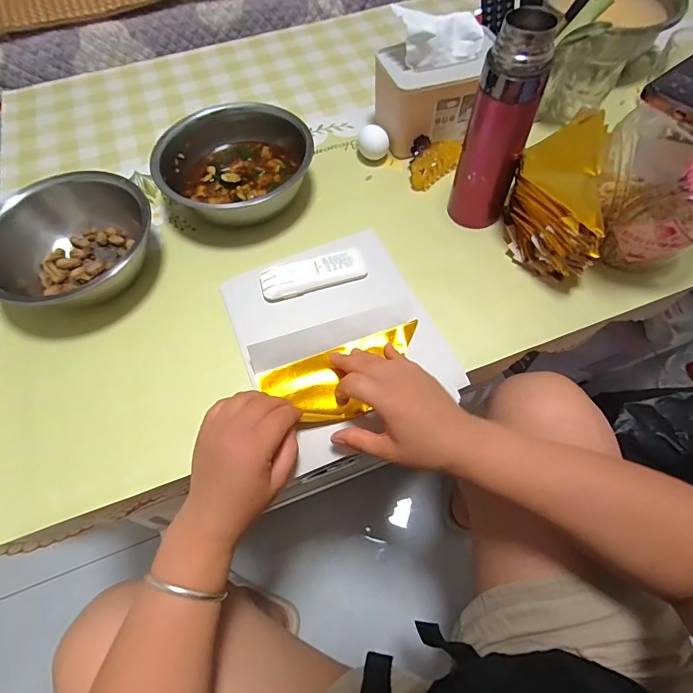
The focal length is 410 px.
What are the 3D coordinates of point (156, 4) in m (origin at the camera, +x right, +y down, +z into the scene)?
(-0.475, -0.857, 1.026)

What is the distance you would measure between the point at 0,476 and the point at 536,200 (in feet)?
2.031

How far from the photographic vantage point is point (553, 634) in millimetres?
378

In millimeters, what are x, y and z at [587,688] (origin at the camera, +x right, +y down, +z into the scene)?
(181, 258, 309)

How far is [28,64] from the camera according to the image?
1.030m

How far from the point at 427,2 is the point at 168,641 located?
3.437 ft

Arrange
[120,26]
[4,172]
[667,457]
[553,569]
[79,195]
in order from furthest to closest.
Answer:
1. [120,26]
2. [667,457]
3. [4,172]
4. [79,195]
5. [553,569]

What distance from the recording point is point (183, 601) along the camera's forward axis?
0.310 meters

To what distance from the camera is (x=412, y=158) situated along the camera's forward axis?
58.2 centimetres

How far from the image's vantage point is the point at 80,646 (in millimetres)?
342

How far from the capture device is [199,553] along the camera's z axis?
31.8 cm

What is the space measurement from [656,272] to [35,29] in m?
1.432

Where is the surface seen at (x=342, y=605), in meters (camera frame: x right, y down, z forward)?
(-0.007, 0.502, 0.796)

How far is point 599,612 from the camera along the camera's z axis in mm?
360

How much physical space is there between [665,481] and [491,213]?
1.127 feet

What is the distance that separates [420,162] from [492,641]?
22.52 inches

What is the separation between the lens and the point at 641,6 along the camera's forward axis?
0.613 m

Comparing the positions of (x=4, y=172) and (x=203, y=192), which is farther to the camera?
(x=4, y=172)

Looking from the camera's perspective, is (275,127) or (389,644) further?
(389,644)

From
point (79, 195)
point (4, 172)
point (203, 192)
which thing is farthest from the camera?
point (4, 172)

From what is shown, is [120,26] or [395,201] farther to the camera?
[120,26]

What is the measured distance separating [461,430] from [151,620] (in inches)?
10.75

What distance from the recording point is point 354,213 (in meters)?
0.564
